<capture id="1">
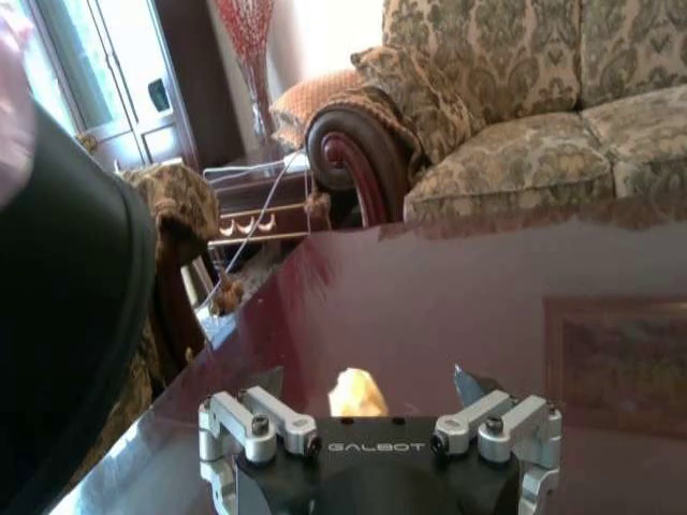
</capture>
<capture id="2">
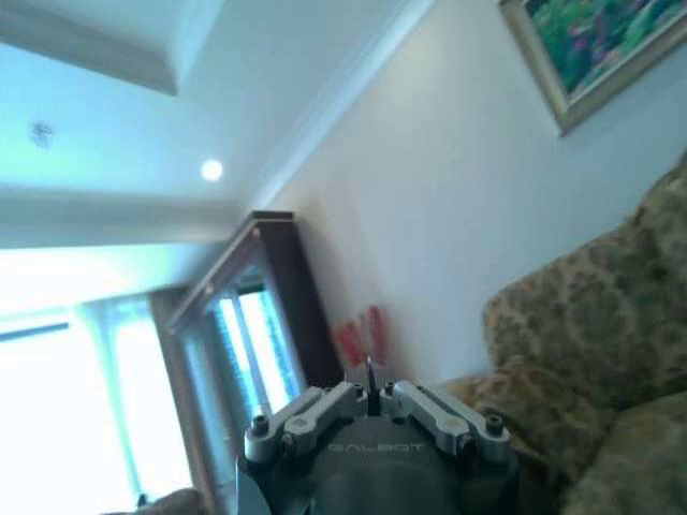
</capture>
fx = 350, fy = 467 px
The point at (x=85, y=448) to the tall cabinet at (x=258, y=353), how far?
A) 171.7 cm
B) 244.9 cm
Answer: A
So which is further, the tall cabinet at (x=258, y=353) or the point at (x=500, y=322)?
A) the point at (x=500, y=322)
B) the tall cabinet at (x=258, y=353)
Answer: B
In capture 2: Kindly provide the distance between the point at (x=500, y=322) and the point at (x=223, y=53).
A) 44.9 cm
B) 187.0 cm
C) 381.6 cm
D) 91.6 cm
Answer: B
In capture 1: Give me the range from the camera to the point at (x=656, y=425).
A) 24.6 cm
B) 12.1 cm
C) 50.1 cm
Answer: A
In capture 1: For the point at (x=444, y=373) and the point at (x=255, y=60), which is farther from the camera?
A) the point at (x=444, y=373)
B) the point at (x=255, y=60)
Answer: B
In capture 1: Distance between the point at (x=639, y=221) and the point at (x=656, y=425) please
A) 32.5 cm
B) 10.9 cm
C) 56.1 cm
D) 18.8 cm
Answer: A
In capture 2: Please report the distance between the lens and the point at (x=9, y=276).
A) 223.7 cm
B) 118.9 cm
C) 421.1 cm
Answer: A
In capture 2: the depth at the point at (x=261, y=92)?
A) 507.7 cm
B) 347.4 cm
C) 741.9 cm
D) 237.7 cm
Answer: D
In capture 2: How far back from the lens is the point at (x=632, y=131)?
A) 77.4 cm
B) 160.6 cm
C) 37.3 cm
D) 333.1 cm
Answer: B
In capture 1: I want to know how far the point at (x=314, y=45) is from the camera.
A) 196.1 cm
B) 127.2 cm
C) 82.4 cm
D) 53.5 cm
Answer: A
